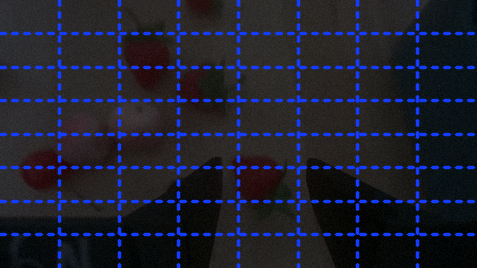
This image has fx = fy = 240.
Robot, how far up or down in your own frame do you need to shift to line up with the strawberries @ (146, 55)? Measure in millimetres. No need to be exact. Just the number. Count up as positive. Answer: 47
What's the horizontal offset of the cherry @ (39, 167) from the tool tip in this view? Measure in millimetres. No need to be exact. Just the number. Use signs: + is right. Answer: -131
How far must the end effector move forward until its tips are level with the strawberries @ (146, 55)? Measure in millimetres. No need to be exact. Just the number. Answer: 80
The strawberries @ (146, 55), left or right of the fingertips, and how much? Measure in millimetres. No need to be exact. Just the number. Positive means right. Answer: -75
